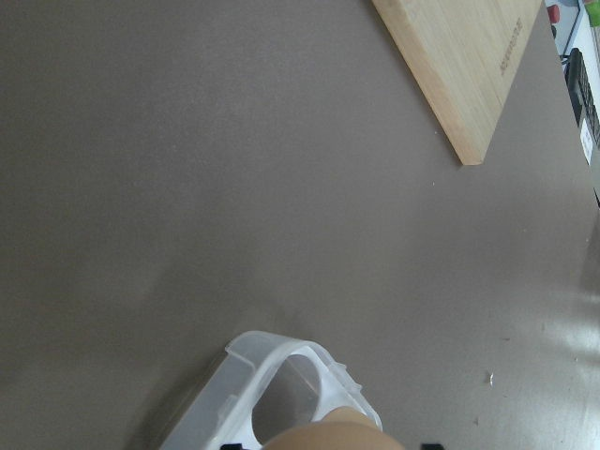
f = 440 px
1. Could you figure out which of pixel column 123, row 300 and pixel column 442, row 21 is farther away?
Pixel column 442, row 21.
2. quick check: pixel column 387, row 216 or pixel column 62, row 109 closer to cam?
Pixel column 62, row 109.
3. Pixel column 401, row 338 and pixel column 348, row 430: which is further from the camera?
Pixel column 401, row 338.
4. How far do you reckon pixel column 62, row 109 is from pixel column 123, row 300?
Around 7.4 cm.
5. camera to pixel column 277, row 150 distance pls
Around 22.5 cm.
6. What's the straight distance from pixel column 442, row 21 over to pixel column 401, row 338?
Around 22.5 cm.
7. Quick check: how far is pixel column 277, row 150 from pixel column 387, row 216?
Around 10.5 cm.
